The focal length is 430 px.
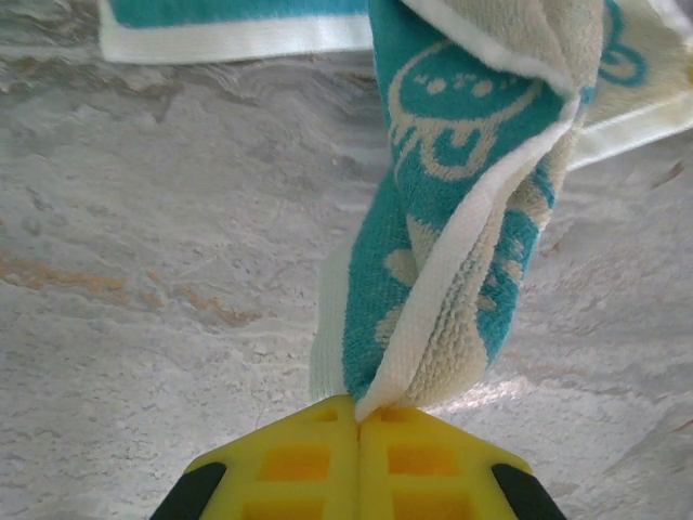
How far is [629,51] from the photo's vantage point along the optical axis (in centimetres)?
18.2

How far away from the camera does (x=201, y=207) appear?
0.570ft

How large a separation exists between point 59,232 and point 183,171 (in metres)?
0.052

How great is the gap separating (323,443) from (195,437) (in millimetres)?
124

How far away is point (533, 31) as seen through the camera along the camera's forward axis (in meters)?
0.111

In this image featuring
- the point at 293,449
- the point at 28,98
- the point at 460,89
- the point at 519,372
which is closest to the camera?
the point at 293,449

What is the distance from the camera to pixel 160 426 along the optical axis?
0.556 ft

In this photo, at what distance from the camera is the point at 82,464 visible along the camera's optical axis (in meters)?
0.164

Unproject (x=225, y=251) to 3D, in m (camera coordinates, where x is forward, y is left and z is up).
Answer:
(0.175, 0.052, 0.004)

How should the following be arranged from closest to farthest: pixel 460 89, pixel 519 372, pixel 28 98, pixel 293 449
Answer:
pixel 293 449, pixel 460 89, pixel 28 98, pixel 519 372

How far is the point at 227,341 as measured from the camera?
0.175 meters

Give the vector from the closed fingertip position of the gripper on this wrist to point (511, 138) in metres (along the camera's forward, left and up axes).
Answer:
(0.010, -0.037, 0.065)

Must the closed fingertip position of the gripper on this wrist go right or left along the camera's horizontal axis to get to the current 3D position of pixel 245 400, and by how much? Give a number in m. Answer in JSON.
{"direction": "left", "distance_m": 0.046}

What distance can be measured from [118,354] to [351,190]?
116mm

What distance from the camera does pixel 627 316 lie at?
0.215 meters

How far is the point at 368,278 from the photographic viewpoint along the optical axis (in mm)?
102

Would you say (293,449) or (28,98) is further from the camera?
(28,98)

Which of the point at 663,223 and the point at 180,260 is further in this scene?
the point at 663,223

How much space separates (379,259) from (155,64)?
134 mm

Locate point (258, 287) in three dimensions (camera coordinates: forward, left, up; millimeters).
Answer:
(178, 39, -11)

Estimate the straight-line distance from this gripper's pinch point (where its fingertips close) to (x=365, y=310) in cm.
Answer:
2.4

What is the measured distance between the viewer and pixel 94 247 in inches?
6.51

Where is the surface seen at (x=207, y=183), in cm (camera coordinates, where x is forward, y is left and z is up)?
(17.4, 5.9, 3.2)

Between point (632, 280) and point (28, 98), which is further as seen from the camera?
point (632, 280)

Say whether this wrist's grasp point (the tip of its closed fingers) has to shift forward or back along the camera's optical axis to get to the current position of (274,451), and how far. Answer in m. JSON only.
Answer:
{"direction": "back", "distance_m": 0.023}

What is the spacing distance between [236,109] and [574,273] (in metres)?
0.175

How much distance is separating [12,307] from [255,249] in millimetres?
93
